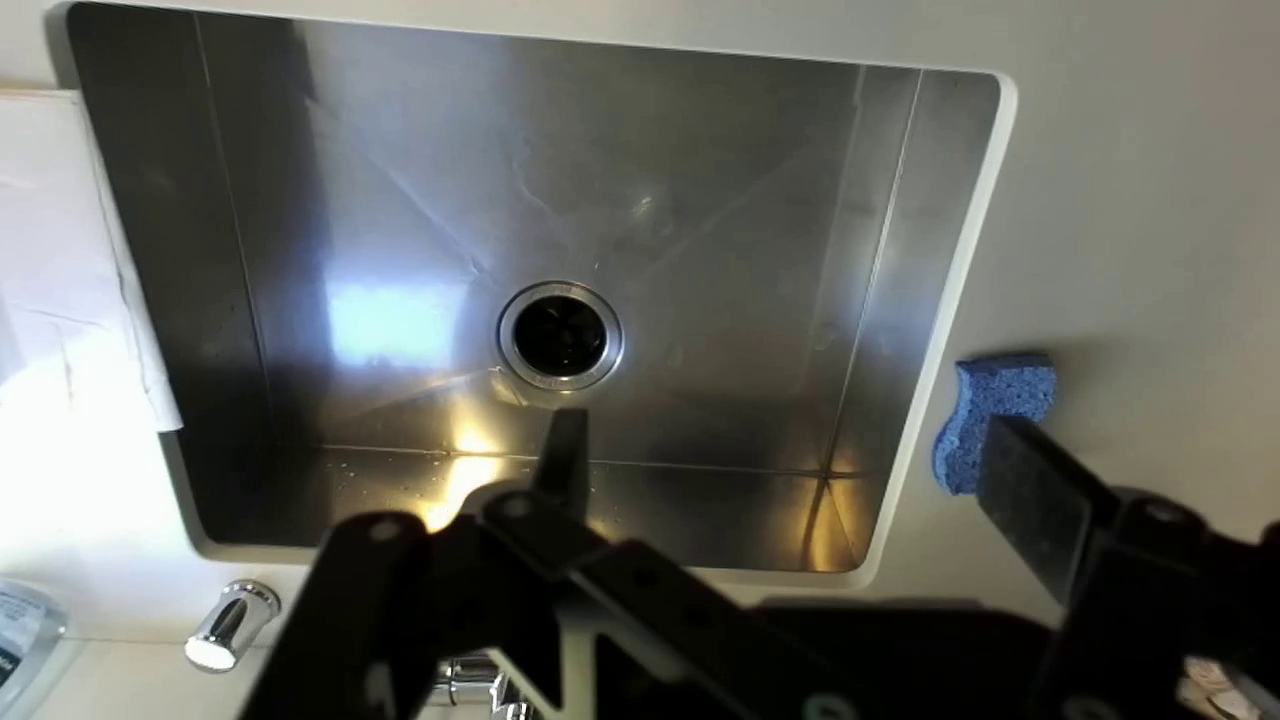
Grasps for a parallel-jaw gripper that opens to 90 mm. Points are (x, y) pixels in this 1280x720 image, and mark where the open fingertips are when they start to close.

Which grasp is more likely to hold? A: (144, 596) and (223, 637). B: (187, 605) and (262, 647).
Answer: B

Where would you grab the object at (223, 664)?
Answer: [[182, 612], [276, 640]]

